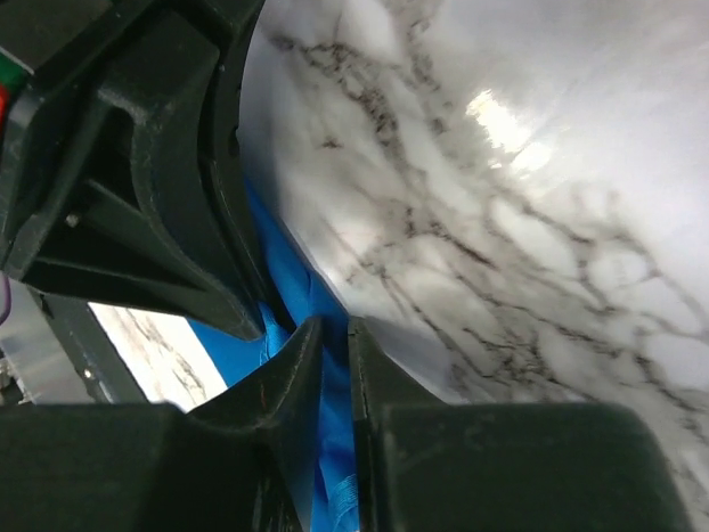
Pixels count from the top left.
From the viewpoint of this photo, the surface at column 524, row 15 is 0.09 metres away.
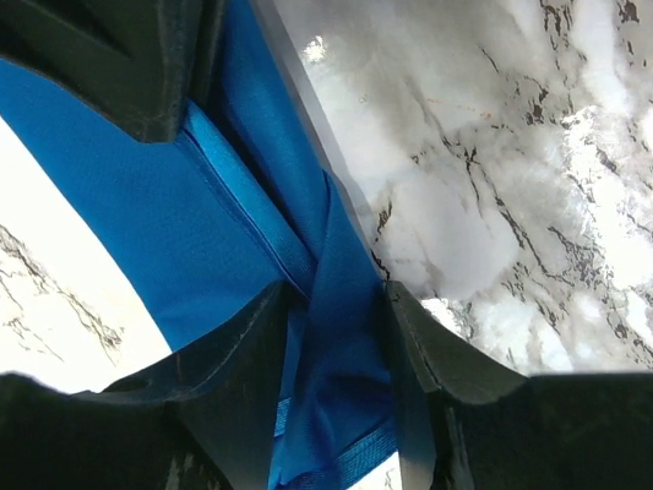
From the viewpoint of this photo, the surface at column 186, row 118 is 0.12 metres away.
